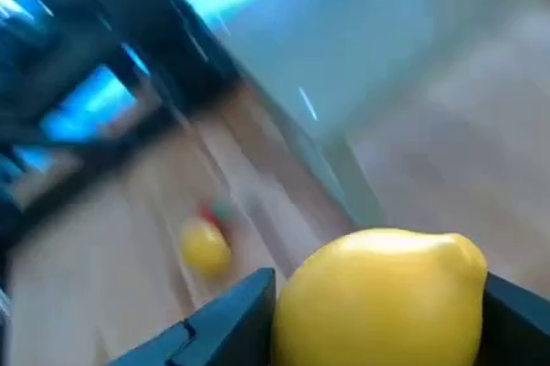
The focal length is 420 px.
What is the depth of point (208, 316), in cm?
7.6
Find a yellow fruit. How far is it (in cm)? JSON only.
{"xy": [378, 323], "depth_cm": 7.6}
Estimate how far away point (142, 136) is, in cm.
58.5
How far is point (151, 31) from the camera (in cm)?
51.4
